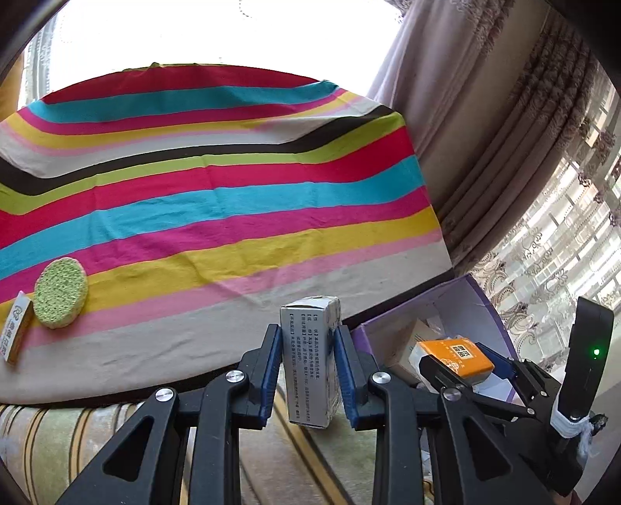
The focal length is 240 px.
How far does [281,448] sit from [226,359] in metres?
0.094

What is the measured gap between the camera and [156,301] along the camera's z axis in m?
0.194

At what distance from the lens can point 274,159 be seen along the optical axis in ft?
1.347

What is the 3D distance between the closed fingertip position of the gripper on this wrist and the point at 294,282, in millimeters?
129

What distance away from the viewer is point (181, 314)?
0.643ft

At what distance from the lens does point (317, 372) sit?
11.4 cm

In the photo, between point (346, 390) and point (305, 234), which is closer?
point (346, 390)

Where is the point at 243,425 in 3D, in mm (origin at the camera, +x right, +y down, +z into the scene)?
(-21, 52, 66)

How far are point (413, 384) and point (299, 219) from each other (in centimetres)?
28.9

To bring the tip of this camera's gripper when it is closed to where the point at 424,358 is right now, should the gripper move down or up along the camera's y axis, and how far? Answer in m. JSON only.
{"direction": "down", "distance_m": 0.036}

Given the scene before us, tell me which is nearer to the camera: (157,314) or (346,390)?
(346,390)

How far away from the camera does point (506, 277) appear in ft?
2.656

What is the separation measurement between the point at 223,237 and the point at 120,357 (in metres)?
0.173

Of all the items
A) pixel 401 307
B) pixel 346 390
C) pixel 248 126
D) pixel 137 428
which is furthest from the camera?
pixel 248 126

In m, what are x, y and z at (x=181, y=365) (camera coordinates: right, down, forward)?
(-0.105, 0.081, 0.170)

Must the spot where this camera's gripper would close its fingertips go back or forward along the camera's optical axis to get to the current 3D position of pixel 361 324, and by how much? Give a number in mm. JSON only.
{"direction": "forward", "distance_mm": 111}

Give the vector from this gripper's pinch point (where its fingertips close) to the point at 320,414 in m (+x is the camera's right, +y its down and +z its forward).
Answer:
(0.008, 0.045, -0.016)

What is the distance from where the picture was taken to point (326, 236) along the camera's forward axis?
0.318 metres

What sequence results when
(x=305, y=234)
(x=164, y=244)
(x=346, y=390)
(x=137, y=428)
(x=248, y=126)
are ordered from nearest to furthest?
(x=137, y=428) < (x=346, y=390) < (x=164, y=244) < (x=305, y=234) < (x=248, y=126)

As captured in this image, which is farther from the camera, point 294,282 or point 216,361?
point 294,282

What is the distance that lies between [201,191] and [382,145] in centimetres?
35.7

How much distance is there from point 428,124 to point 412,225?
250mm

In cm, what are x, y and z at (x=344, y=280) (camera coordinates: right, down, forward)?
(4.6, 1.3, 28.2)

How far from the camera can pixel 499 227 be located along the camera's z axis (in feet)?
2.378

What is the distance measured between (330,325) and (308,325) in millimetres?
12

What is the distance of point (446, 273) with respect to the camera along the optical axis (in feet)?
1.203

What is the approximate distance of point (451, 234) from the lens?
909 mm
